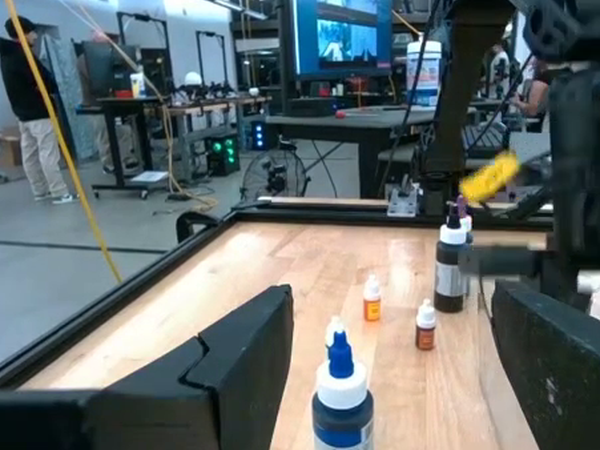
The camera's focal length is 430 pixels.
Scanning upward from the bottom edge of the image, which of the blue-capped bottle at (343, 397) or the small orange bottle at (370, 288) do you hit first?
the blue-capped bottle
To focus on the small orange bottle at (370, 288) instead of the blue-capped bottle at (343, 397), should a photographer set the lens nearer or farther?
farther
If this scene were split into depth-ordered layers for compositing, would the layer for the blue-capped bottle at (343, 397) sit below the layer for the small orange bottle at (370, 288)?
no
